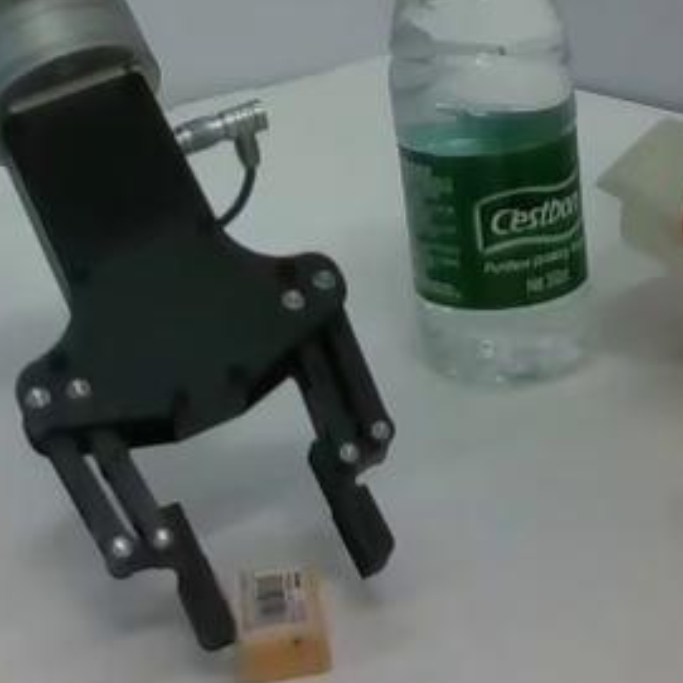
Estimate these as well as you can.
(1) What gripper opening do I need for the eraser located at 286,646? I need it in inches.
Solution: About 0.8 in.
